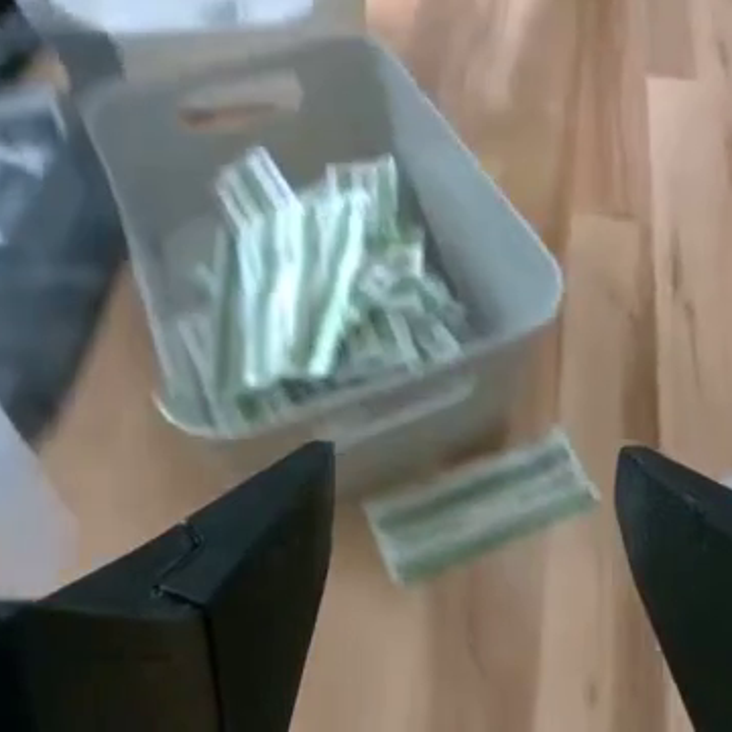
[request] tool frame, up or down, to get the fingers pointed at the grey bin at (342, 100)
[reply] up
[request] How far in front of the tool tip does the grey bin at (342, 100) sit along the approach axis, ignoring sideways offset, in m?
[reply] 0.258
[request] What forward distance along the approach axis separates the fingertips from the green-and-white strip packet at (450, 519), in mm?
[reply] 122
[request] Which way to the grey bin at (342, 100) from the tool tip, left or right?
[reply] left
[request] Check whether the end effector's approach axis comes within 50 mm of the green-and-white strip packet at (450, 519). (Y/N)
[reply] N
